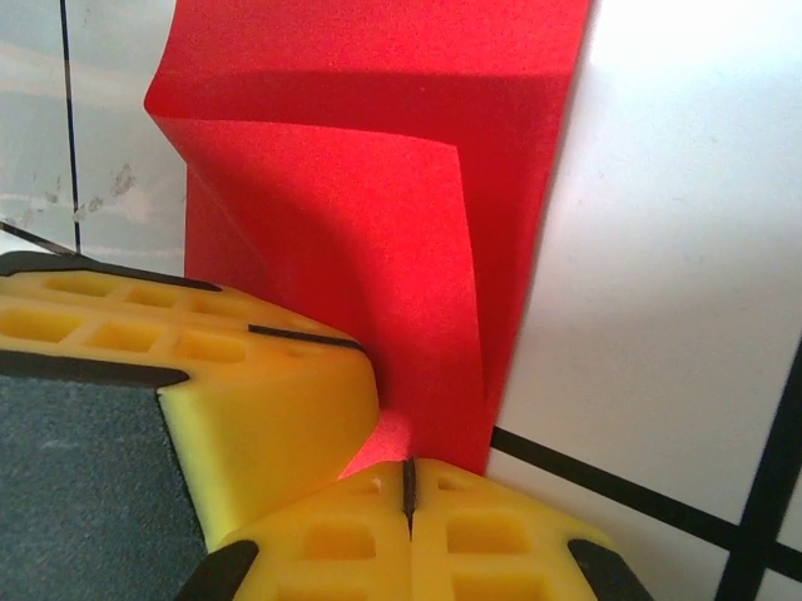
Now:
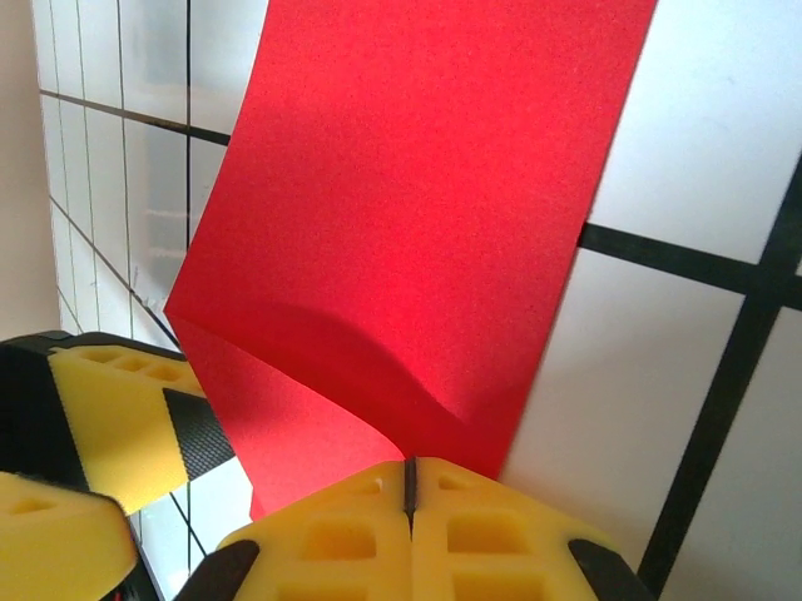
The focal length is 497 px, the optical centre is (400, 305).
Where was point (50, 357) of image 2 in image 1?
out of view
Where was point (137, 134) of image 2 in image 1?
out of view
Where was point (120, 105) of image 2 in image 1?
out of view
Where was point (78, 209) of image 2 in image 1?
out of view
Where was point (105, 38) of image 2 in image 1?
out of view
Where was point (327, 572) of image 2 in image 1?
on the gripper
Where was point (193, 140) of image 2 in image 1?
out of view
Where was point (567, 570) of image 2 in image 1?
on the gripper
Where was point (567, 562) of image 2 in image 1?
on the gripper
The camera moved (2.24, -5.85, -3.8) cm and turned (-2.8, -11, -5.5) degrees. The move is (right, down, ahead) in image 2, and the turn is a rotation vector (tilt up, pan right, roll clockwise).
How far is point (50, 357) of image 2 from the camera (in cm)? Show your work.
Match in image 1: out of view, so can't triangulate
Depth: about 14.5 cm
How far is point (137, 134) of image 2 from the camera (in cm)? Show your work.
Match in image 1: out of view, so can't triangulate
Depth: about 24.9 cm
